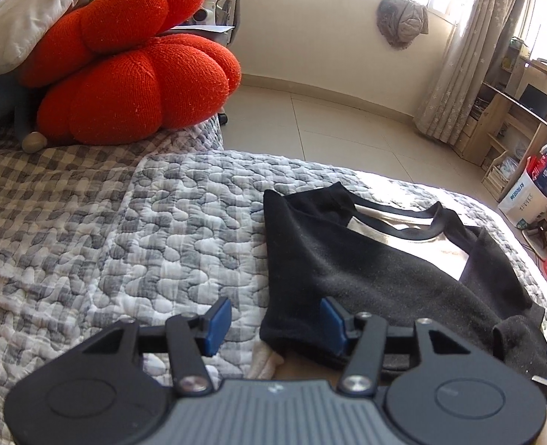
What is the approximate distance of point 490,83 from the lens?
5.227 ft

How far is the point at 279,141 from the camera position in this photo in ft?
4.30

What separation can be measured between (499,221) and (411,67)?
6.602 ft

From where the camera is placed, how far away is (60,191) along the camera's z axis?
24.9 cm

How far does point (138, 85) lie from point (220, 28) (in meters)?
0.41

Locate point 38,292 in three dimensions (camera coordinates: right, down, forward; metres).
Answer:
(-0.195, 0.055, 0.163)

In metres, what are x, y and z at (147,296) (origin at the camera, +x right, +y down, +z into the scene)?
(-0.091, 0.052, 0.180)

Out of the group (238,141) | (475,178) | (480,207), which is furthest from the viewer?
(475,178)

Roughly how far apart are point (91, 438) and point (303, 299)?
161 mm

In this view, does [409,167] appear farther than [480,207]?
Yes

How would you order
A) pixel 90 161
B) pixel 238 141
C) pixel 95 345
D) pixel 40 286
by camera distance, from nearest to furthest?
pixel 95 345
pixel 40 286
pixel 90 161
pixel 238 141

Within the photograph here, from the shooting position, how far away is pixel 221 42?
1.850ft

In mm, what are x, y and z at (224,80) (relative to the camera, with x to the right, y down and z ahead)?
(-72, -212, 371)

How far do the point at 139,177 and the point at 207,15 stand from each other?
92.2 centimetres

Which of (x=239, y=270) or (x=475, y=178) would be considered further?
(x=475, y=178)

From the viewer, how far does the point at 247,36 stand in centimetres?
171.8

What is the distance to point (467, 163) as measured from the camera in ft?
6.17

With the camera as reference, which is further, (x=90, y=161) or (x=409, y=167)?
(x=409, y=167)

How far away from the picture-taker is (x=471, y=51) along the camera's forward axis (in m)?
1.40

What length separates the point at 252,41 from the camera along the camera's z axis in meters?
1.75

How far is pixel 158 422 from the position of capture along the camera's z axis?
41 mm

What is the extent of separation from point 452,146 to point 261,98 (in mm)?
1662

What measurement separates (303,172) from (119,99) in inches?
9.85
